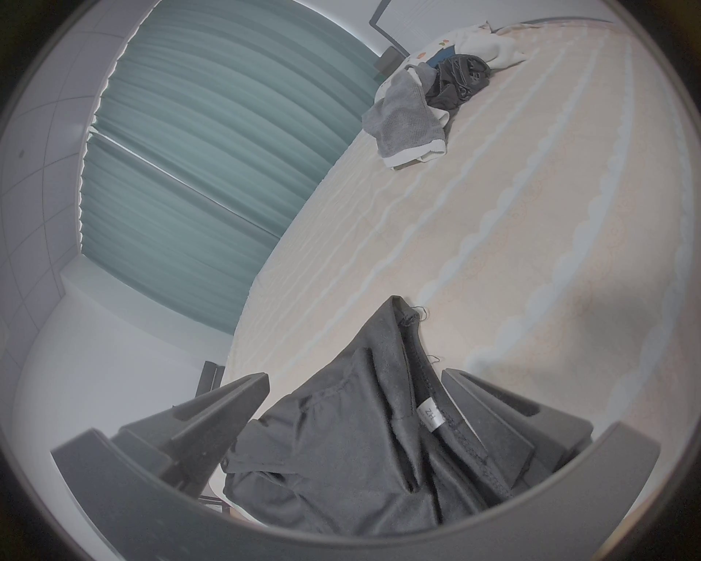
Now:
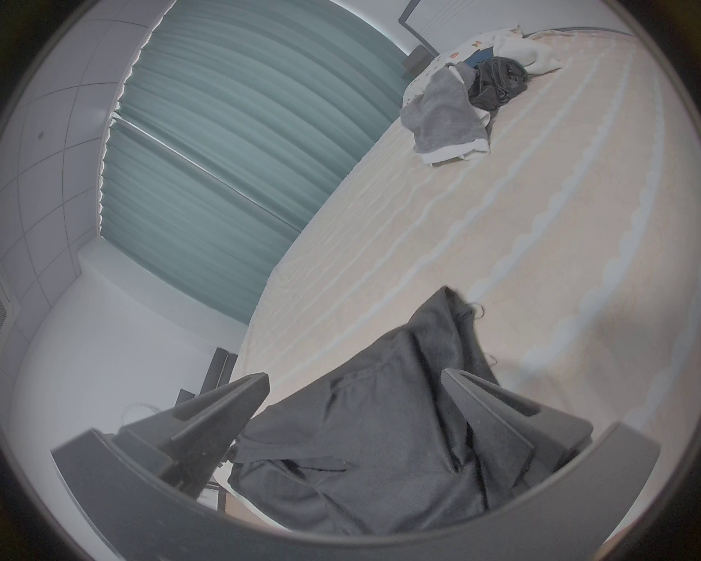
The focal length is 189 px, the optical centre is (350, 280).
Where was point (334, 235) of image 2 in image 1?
[308, 242]
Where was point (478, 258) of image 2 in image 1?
[427, 260]
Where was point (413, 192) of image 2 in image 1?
[376, 197]
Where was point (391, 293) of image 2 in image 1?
[352, 298]
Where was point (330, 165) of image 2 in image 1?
[307, 171]
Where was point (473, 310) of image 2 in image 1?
[418, 313]
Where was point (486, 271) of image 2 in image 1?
[434, 273]
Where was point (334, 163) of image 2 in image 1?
[310, 169]
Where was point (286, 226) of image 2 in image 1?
[265, 235]
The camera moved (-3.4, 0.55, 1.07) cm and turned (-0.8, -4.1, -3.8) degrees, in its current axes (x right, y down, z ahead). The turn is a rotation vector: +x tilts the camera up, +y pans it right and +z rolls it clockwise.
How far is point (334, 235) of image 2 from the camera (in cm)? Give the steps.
Match in image 1: (308, 242)
Lens distortion: small
Without the rotation = (308, 242) rotated by (0.8, 4.1, 3.8) degrees = (325, 238)
Disparity in x = 325 - 334 = -9 px, too small to triangulate
Estimated depth ≈ 58.8 cm
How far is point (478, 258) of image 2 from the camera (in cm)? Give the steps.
Match in image 1: (427, 260)
Lens distortion: too large to triangulate
Estimated depth ≈ 16.3 cm
